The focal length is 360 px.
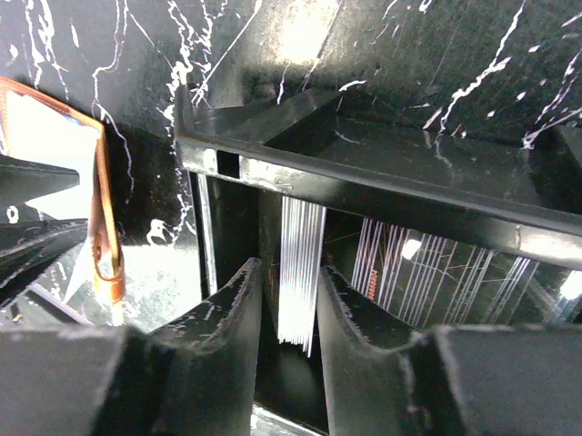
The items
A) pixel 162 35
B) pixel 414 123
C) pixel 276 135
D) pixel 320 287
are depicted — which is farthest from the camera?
pixel 162 35

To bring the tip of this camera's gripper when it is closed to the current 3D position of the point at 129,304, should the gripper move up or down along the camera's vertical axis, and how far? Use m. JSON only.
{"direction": "down", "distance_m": 0.055}

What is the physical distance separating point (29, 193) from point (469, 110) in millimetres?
251

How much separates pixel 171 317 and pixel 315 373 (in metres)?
0.178

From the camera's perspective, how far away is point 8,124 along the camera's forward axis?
239 millimetres

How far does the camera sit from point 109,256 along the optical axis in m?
0.187

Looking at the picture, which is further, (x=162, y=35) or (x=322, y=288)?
(x=162, y=35)

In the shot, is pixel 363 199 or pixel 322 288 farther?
pixel 322 288

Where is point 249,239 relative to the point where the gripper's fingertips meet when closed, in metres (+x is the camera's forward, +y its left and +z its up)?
(0.026, 0.020, 0.011)

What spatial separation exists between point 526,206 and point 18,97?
0.920 ft

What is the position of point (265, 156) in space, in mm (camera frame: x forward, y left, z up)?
(85, 7, 16)

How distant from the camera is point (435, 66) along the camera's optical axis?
0.130m

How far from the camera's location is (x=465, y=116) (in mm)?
134

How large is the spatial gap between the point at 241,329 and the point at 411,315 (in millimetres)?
107

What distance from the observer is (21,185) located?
8.39 inches

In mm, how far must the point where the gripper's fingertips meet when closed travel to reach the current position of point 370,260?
39

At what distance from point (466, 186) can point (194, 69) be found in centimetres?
14.1

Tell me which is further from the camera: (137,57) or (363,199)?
(137,57)

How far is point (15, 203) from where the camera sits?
0.223 m

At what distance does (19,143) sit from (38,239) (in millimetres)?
98

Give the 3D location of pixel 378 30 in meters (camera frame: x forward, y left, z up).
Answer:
(0.132, -0.031, 0.072)

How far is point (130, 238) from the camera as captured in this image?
265 millimetres

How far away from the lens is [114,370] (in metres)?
0.032

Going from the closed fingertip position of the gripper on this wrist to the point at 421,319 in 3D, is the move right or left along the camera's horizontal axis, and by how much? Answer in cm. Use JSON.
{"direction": "right", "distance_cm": 6.1}

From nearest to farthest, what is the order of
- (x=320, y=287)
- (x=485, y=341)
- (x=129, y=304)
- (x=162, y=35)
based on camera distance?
1. (x=485, y=341)
2. (x=320, y=287)
3. (x=162, y=35)
4. (x=129, y=304)

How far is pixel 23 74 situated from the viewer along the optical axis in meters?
0.226

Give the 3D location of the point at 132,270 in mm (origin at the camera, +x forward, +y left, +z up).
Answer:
(286, 131, -39)
